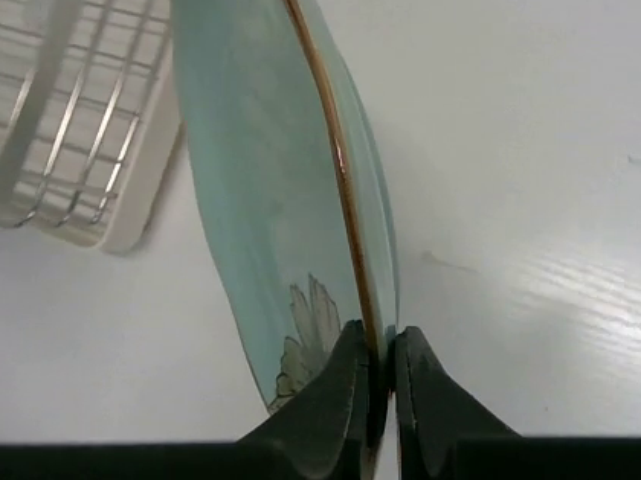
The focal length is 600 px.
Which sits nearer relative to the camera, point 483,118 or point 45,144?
point 483,118

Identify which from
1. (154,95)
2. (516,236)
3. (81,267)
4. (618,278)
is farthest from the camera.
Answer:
(81,267)

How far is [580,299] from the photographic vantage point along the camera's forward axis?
309mm

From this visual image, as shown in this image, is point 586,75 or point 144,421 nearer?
point 586,75

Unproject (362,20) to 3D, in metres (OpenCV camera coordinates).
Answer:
(0.027, -0.137, 0.376)

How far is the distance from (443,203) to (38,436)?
31.6cm

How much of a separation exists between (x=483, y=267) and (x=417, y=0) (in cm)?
16.9

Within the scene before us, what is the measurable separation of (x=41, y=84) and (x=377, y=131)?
0.177 metres

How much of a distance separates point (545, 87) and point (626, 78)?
0.044 meters

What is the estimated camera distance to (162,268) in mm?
407

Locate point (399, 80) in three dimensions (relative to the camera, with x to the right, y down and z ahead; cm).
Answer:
(4.8, -9.7, 36.3)

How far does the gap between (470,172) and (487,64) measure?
6.5 cm

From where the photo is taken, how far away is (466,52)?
0.349 metres

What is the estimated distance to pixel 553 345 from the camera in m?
0.312

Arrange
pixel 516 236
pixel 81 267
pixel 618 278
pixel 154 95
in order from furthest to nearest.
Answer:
1. pixel 81 267
2. pixel 154 95
3. pixel 516 236
4. pixel 618 278

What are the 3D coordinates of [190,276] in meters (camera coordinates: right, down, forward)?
(-0.083, 0.024, 0.399)

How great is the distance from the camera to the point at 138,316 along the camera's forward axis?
410mm

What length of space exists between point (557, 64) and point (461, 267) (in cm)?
12.8

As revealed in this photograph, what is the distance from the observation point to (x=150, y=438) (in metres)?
0.396

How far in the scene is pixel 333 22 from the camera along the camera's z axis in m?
0.383

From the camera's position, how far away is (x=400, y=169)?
1.162 ft

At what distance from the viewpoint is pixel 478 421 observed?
0.084m

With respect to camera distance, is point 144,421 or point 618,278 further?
point 144,421
